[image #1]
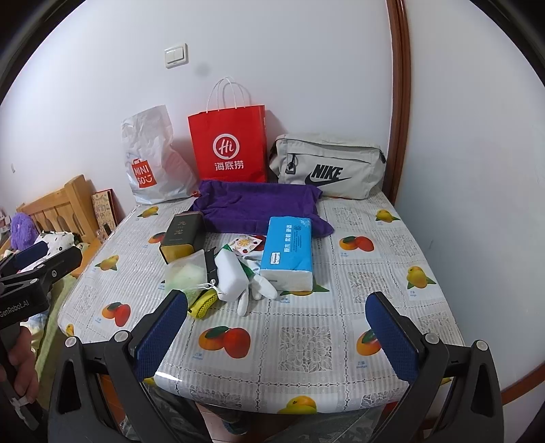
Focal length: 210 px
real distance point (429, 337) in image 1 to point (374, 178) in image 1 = 64.2 cm.
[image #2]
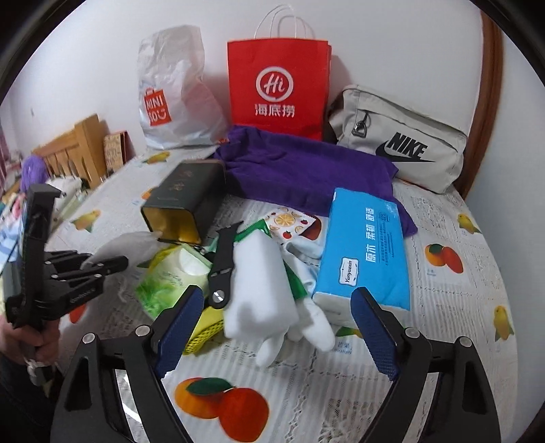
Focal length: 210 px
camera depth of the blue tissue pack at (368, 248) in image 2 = 18.1 cm.
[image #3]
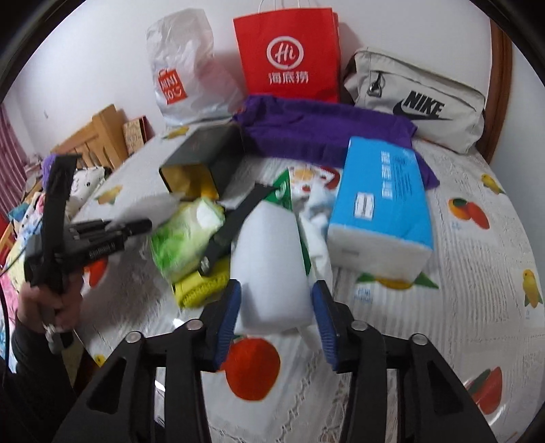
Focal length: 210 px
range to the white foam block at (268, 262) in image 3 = 12.1 cm.
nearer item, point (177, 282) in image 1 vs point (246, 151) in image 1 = Point (177, 282) in image 1.
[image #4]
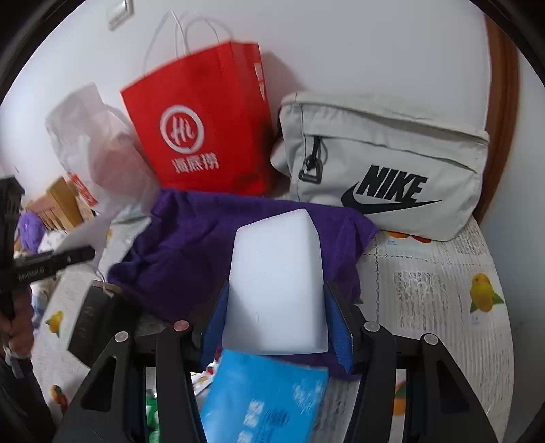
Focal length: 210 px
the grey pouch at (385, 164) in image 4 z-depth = 22.5 cm.
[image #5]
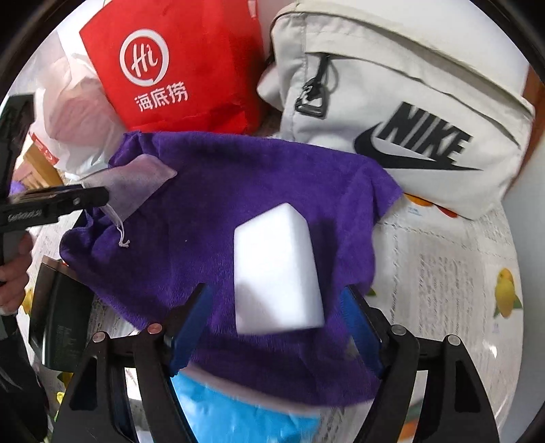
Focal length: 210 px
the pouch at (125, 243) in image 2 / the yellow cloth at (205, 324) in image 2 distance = 15.5 cm.
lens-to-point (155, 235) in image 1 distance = 50.9 cm.
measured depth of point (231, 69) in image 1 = 54.5 cm.
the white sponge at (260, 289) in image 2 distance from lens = 14.5 cm.
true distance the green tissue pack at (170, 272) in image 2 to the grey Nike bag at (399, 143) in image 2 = 46.1 cm.
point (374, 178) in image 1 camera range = 61.0 cm.
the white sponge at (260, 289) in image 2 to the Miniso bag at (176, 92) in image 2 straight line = 45.3 cm.
